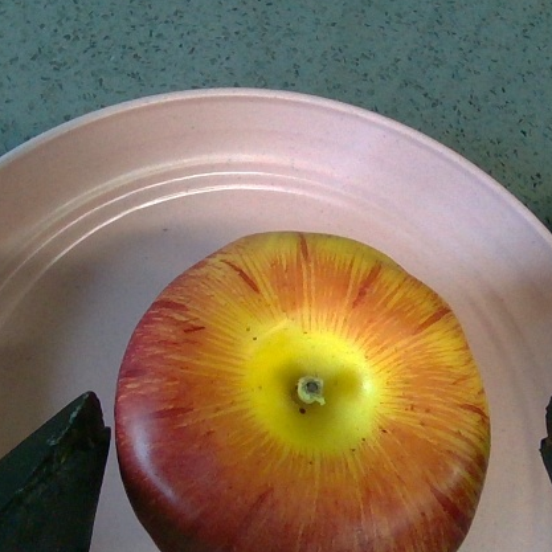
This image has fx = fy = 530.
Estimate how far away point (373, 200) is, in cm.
16.8
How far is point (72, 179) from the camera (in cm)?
14.8
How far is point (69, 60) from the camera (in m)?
0.191
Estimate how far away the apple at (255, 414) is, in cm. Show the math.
Actual size ~ 6.1 cm
Endpoints: (115, 414), (487, 414)
Size in pixels = 487 - 115 = 372 px
Distance = focal length * actual size / size in pixels = 530 * 6.1 / 372 = 8.7 cm
